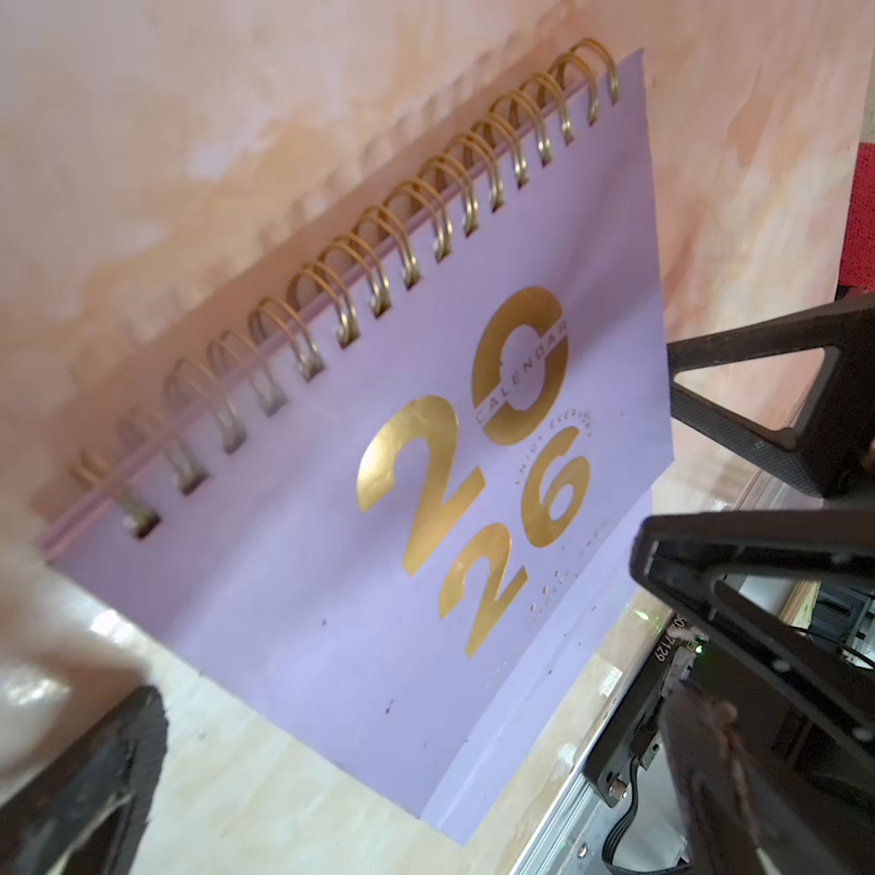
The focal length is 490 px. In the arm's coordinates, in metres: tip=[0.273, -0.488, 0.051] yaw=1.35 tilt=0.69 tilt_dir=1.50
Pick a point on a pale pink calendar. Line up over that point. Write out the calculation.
Pale pink calendar: at (378, 566)
Where the gripper would land: (343, 635)
Error right in the picture ≈ 0.009 m
Error up in the picture ≈ 0.013 m
Picture right, in the arm's axes = (cos(yaw), sin(yaw)) = (cos(1.35), sin(1.35)) = (0.219, 0.976)
Picture up, in the arm's axes = (-sin(yaw), cos(yaw)) = (-0.976, 0.219)
Move = error right * picture right + error up * picture up = 0.009 * (0.219, 0.976) + 0.013 * (-0.976, 0.219) = (-0.011, 0.012) m
New position = tip + move = (0.273, -0.488) + (-0.011, 0.012) = (0.262, -0.476) m
Distance to move = sqrt((-0.011)^2 + 0.012^2) = 0.016 m
Lined up before moving (within 0.02 m)? 0.016 < 0.02, so yes
